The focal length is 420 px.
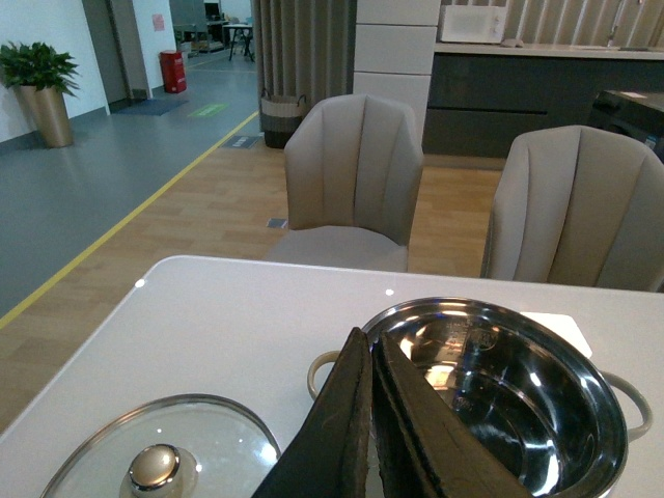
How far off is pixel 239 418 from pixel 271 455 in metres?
0.068

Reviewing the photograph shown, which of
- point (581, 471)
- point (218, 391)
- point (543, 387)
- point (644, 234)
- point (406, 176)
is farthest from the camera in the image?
point (406, 176)

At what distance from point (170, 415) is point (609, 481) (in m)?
0.449

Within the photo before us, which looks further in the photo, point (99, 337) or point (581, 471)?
point (99, 337)

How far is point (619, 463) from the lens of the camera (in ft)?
1.037

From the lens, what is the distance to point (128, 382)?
552mm

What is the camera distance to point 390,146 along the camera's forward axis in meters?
1.302

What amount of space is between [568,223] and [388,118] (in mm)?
583

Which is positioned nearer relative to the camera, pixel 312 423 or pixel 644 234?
pixel 312 423

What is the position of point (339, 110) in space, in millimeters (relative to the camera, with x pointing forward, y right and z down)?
(1293, 27, -453)

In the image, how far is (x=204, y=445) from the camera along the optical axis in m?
0.466

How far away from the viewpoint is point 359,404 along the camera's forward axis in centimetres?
7.4

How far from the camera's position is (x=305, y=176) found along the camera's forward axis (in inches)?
55.21

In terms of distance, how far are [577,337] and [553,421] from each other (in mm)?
290

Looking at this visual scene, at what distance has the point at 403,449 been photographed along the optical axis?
7.1 centimetres

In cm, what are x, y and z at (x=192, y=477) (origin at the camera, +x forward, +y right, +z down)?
(41.4, -14.0, 22.4)

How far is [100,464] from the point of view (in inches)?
17.57

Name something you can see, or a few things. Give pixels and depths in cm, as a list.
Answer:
- lid [157, 461]: 37.4 cm
- pot [498, 385]: 44.7 cm
